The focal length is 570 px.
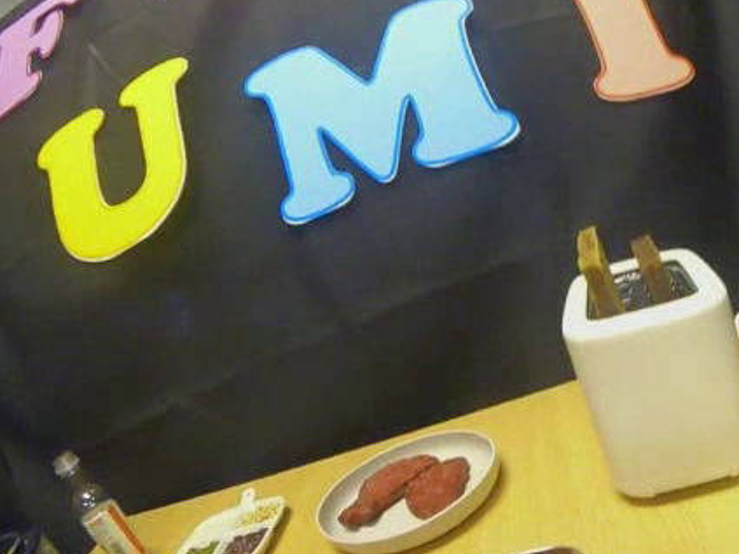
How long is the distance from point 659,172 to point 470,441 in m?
0.483

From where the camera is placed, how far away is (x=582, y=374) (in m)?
0.352

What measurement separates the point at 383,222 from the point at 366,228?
1.03 inches

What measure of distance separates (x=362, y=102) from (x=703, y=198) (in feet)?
1.678

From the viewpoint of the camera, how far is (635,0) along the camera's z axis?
69.4cm

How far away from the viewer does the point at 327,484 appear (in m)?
0.666

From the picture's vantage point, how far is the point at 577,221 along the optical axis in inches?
28.58

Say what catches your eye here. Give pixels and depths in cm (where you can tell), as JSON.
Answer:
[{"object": "small divided dish", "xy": [229, 539], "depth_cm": 59.7}, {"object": "little bottle", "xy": [102, 516]}, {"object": "round plate", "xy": [409, 491], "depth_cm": 52.0}, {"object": "white toaster", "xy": [663, 378], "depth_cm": 31.7}]

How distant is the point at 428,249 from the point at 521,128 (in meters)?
0.225

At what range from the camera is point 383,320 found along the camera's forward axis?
2.627 ft

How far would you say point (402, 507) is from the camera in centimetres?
51.9

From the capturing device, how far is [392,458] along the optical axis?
0.623m

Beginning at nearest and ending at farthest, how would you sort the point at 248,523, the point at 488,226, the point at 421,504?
1. the point at 421,504
2. the point at 248,523
3. the point at 488,226

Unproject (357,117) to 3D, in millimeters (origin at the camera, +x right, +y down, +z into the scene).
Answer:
(-36, -256, 794)

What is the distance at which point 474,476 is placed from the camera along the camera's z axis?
513 mm

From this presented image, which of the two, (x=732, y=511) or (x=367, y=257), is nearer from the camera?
(x=732, y=511)

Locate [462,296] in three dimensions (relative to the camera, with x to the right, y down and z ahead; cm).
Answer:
(12.8, 3.1, 77.1)

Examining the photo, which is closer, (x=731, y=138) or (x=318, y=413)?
(x=731, y=138)
